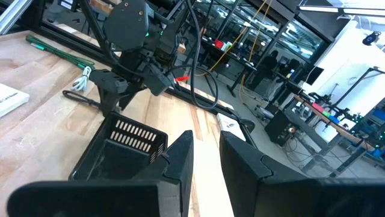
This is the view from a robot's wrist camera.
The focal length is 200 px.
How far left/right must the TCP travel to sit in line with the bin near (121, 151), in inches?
5.3 to the left
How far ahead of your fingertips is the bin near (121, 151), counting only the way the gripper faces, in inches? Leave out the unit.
7.7
